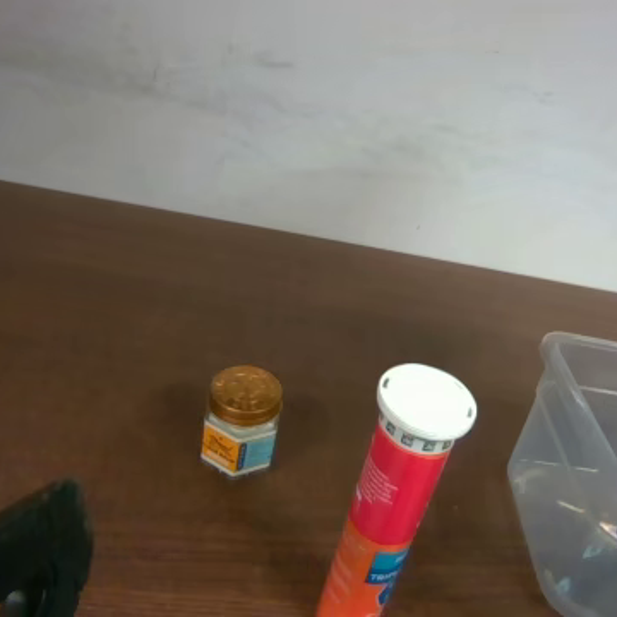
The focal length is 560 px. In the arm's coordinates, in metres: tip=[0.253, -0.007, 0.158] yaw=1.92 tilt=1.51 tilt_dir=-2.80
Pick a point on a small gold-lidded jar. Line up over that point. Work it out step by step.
Small gold-lidded jar: at (245, 388)
Spot straight below the gripper: below the image
Error right in the image ≈ -0.037 m
Error up in the image ≈ 0.175 m
Image right, in the arm's axes = (cos(yaw), sin(yaw)) = (cos(1.92), sin(1.92)) = (-0.342, 0.940)
Image up, in the arm's axes = (-sin(yaw), cos(yaw)) = (-0.940, -0.342)
Move = error right × image right + error up × image up = -0.037 × (-0.342, 0.940) + 0.175 × (-0.940, -0.342) = (-0.152, -0.095) m
Target = tip + move = (0.253, -0.007) + (-0.152, -0.095) = (0.101, -0.102) m
Distance to move = √((-0.152)² + (-0.095)²) = 0.179 m
Lined up to begin with (within 0.02 m)? 0.179 ≥ 0.02, so no
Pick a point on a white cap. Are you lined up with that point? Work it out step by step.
White cap: at (424, 400)
Spot straight below the gripper: below the image
Error right in the image ≈ 0.028 m
Error up in the image ≈ 0.078 m
Image right, in the arm's axes = (cos(yaw), sin(yaw)) = (cos(1.92), sin(1.92)) = (-0.342, 0.940)
Image up, in the arm's axes = (-sin(yaw), cos(yaw)) = (-0.940, -0.342)
Move = error right × image right + error up × image up = 0.028 × (-0.342, 0.940) + 0.078 × (-0.940, -0.342) = (-0.083, 0.000) m
Target = tip + move = (0.253, -0.007) + (-0.083, 0.000) = (0.170, -0.007) m
Distance to move = √((-0.083)² + 0.000²) = 0.083 m
Lined up (within 0.02 m)? 0.083 ≥ 0.02, so no
